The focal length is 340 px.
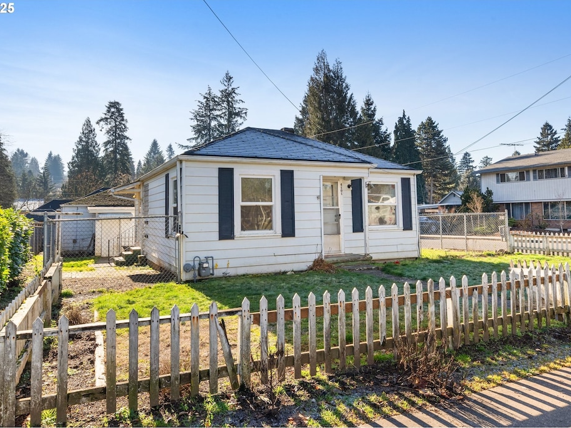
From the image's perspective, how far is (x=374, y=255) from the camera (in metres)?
12.0

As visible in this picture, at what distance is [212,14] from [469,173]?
264ft

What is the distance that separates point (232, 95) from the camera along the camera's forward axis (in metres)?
42.6

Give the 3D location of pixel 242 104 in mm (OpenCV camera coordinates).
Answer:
(-5289, -13628, 42910)

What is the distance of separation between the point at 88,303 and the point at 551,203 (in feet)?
114

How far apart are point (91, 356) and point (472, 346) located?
471 centimetres

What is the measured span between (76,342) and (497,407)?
498 centimetres

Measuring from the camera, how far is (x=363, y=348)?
379cm

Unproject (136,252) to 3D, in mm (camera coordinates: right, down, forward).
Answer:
(-5951, 1532, 13892)

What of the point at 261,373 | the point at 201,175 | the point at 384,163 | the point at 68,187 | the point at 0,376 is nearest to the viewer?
the point at 0,376

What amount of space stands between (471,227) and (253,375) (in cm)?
2127

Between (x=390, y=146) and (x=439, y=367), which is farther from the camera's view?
(x=390, y=146)

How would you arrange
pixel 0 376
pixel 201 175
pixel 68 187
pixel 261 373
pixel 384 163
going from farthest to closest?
1. pixel 68 187
2. pixel 384 163
3. pixel 201 175
4. pixel 261 373
5. pixel 0 376

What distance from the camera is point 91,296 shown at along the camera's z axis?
768 cm

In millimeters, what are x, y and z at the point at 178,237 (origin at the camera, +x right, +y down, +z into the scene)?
(-2738, 596, 8901)

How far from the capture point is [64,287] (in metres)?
8.72

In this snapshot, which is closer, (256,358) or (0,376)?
(0,376)

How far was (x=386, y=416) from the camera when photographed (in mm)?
2873

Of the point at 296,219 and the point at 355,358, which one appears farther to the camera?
the point at 296,219

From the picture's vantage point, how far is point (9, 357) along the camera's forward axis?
2.58 metres

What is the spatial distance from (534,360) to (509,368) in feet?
1.56

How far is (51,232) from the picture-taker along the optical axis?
28.2 ft

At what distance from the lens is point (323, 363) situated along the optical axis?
362cm
